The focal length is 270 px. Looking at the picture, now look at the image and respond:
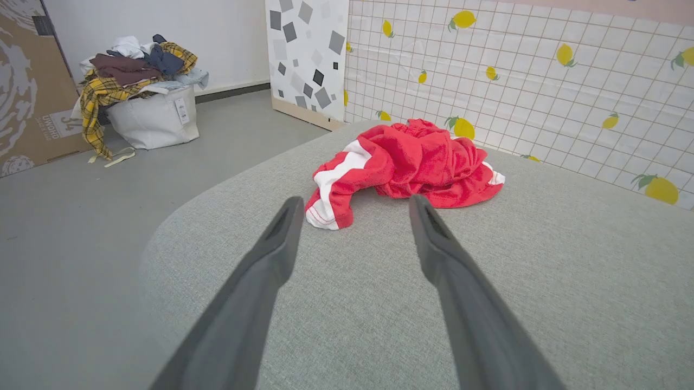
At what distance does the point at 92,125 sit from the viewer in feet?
3.079

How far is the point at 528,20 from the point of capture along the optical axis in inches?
27.75

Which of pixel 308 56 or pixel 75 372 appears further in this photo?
pixel 308 56

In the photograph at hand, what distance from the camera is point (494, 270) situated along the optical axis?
0.802 ft

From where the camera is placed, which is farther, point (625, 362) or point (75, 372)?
point (75, 372)

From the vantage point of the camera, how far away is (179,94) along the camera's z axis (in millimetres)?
1064

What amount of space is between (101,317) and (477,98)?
1.160 meters

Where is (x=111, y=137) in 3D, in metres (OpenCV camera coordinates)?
(-1.039, -0.216, 1.169)

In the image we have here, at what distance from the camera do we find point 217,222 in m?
0.299

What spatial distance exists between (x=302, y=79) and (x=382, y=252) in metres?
1.197

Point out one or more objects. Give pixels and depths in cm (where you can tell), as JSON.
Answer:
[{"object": "garment", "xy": [407, 166], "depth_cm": 29.3}, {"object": "cardboard box", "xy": [30, 92]}]

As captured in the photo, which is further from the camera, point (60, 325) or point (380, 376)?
point (60, 325)

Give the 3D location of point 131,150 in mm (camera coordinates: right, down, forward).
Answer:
(-889, -148, 1102)

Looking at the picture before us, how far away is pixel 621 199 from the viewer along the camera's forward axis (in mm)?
357

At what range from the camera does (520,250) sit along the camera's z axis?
0.873 ft

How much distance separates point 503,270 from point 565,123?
0.741 meters

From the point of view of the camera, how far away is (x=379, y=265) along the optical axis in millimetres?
246

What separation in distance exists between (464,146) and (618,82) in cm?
65.9
